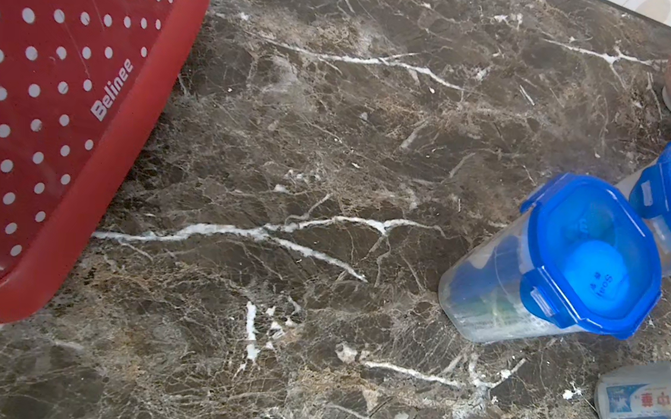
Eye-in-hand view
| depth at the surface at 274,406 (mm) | 283 |
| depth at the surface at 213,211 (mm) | 323 |
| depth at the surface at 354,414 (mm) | 289 |
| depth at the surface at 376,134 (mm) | 374 |
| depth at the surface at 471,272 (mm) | 274 |
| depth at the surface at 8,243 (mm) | 242 |
